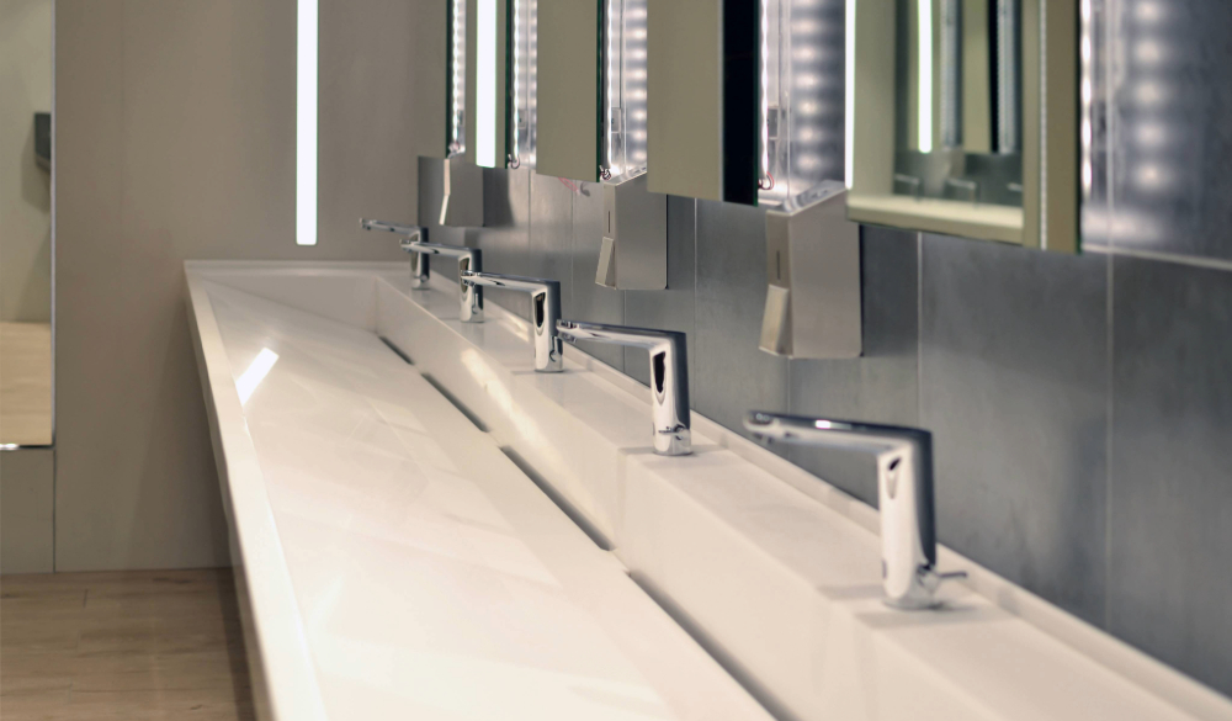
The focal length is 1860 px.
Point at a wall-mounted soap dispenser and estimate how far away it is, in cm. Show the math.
Position in the image: (812, 277)
Opposite edges: (811, 358), (814, 185)
Size in the image = √((814 − 811)² + (358 − 185)²) = 173 px
Real size ≈ 21.1 cm
Distance from the camera = focal length × real size / size in the image = 1860 × 21.1 / 173 = 226.9 cm
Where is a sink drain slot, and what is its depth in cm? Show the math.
Position in the image: (559, 499)
Opposite edges: (500, 446), (611, 549)
Size in the image = √((611 − 500)² + (549 − 446)²) = 151 px
Real size ≈ 22.8 cm
Distance from the camera = focal length × real size / size in the image = 1860 × 22.8 / 151 = 280.8 cm
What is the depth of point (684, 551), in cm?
233.6
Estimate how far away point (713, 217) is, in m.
2.834
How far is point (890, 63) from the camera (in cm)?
195.1
